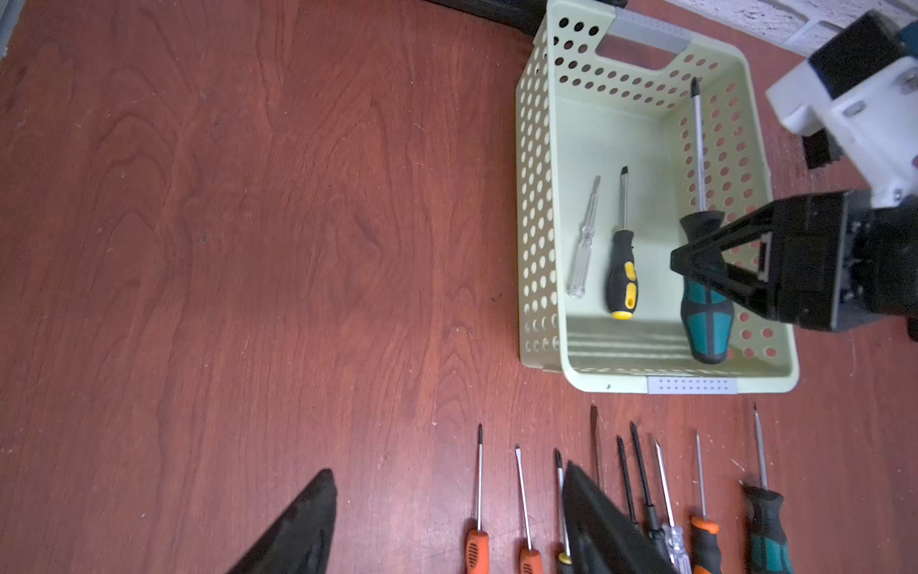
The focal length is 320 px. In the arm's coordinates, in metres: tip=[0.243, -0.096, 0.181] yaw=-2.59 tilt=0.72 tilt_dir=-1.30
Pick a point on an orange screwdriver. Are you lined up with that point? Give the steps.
Orange screwdriver: at (476, 543)
Where the gripper would land if lowered straight down: (402, 406)
Gap right in the picture ~ 0.057 m
Gap up in the picture ~ -0.093 m
Picture right, in the arm's axes = (cos(yaw), sin(yaw)) = (cos(-2.59), sin(-2.59)) = (-0.852, -0.524)
Picture up, in the arm's axes = (-sin(yaw), cos(yaw)) = (0.524, -0.852)
Move = gap right * picture right + gap up * picture up = 0.057 * (-0.852, -0.524) + (-0.093) * (0.524, -0.852) = (-0.097, 0.049) m
Target = tip + move = (0.243, -0.096) + (-0.097, 0.049) = (0.146, -0.047) m
Length of the move = sqrt((-0.097)**2 + 0.049**2) = 0.109 m
Lined up (within 0.02 m)? 0.109 >= 0.02, so no
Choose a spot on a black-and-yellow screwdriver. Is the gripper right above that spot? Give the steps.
Black-and-yellow screwdriver: at (623, 276)
Where the gripper would land if lowered straight down: (402, 406)
Gap right in the picture ~ 0.200 m
Gap up in the picture ~ 0.108 m
Picture right, in the arm's axes = (cos(yaw), sin(yaw)) = (cos(-2.59), sin(-2.59)) = (-0.852, -0.524)
Picture up, in the arm's axes = (-sin(yaw), cos(yaw)) = (0.524, -0.852)
Move = gap right * picture right + gap up * picture up = 0.200 * (-0.852, -0.524) + 0.108 * (0.524, -0.852) = (-0.114, -0.197) m
Target = tip + move = (0.243, -0.096) + (-0.114, -0.197) = (0.129, -0.293) m
Length of the move = sqrt((-0.114)**2 + (-0.197)**2) = 0.228 m
Lined up (within 0.02 m)? 0.228 >= 0.02, so no
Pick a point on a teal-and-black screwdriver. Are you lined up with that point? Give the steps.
Teal-and-black screwdriver: at (705, 312)
Where the gripper would land if lowered straight down: (402, 406)
Gap right in the picture ~ 0.214 m
Gap up in the picture ~ 0.067 m
Picture right, in the arm's axes = (cos(yaw), sin(yaw)) = (cos(-2.59), sin(-2.59)) = (-0.852, -0.524)
Picture up, in the arm's axes = (-sin(yaw), cos(yaw)) = (0.524, -0.852)
Move = gap right * picture right + gap up * picture up = 0.214 * (-0.852, -0.524) + 0.067 * (0.524, -0.852) = (-0.147, -0.169) m
Target = tip + move = (0.243, -0.096) + (-0.147, -0.169) = (0.096, -0.265) m
Length of the move = sqrt((-0.147)**2 + (-0.169)**2) = 0.224 m
Lined up (within 0.02 m)? 0.224 >= 0.02, so no
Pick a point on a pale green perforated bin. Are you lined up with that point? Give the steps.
Pale green perforated bin: at (604, 114)
Where the gripper would land if lowered straight down: (402, 406)
Gap right in the picture ~ 0.214 m
Gap up in the picture ~ 0.290 m
Picture right, in the arm's axes = (cos(yaw), sin(yaw)) = (cos(-2.59), sin(-2.59)) = (-0.852, -0.524)
Picture up, in the arm's axes = (-sin(yaw), cos(yaw)) = (0.524, -0.852)
Move = gap right * picture right + gap up * picture up = 0.214 * (-0.852, -0.524) + 0.290 * (0.524, -0.852) = (-0.030, -0.359) m
Target = tip + move = (0.243, -0.096) + (-0.030, -0.359) = (0.213, -0.455) m
Length of the move = sqrt((-0.030)**2 + (-0.359)**2) = 0.360 m
Lined up (within 0.02 m)? 0.360 >= 0.02, so no
